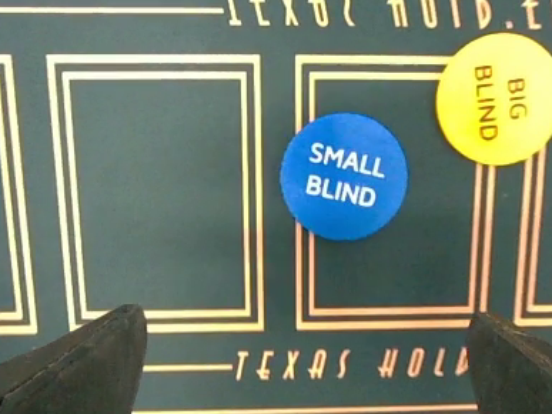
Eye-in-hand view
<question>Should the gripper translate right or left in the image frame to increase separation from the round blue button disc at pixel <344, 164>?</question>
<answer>left</answer>
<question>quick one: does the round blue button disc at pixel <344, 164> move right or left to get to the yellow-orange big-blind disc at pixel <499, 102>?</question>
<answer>right</answer>
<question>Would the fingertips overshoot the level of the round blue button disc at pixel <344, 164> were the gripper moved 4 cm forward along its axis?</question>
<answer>No.</answer>
